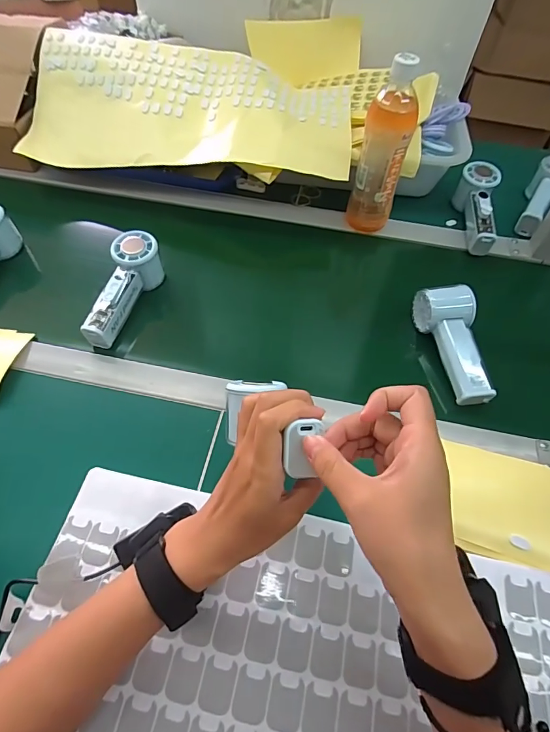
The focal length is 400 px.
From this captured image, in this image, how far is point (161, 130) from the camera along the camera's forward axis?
59.3 cm

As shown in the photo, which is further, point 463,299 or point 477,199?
point 477,199

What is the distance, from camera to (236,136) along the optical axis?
578 millimetres

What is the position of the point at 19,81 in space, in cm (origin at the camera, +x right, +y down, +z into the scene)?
(-40.0, -44.5, 63.2)

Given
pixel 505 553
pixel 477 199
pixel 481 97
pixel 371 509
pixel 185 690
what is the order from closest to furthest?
pixel 371 509
pixel 185 690
pixel 505 553
pixel 477 199
pixel 481 97

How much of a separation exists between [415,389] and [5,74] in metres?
0.792

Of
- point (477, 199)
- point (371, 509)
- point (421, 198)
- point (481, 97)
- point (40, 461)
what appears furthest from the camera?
point (481, 97)

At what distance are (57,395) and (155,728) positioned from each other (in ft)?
1.095

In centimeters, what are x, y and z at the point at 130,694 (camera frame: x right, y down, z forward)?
(-11.0, 25.2, 30.9)

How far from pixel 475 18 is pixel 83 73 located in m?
0.628

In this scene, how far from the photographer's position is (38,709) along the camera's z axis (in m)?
0.257

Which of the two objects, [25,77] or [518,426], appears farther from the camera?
[518,426]

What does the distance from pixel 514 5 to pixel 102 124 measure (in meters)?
1.991

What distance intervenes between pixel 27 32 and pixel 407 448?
84.5cm

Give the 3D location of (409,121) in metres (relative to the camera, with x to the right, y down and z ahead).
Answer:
(0.164, -0.298, 0.492)

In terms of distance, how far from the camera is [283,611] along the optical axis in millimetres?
336

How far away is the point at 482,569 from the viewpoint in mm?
365

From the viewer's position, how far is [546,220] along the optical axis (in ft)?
1.908

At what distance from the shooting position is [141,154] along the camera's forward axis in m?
0.598

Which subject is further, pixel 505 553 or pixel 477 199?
pixel 477 199

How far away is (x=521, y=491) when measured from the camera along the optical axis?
39.2 cm

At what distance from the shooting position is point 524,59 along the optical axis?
5.749ft

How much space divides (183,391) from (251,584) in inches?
8.76
